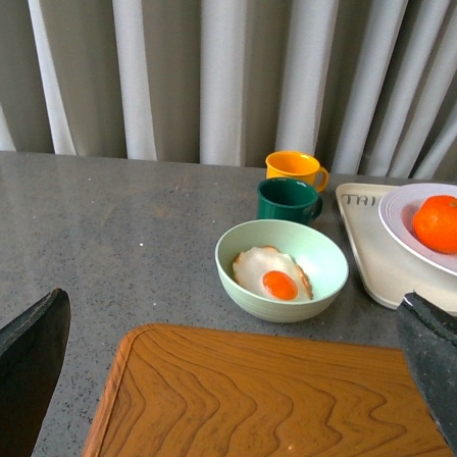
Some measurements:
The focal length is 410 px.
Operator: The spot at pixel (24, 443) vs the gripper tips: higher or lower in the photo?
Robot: lower
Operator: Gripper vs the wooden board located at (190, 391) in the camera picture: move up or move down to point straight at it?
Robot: down
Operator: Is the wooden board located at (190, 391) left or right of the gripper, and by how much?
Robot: left 1.1 cm
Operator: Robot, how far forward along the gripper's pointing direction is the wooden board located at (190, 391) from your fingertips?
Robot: 13.5 cm
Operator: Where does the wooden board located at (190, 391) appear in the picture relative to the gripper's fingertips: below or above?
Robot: below
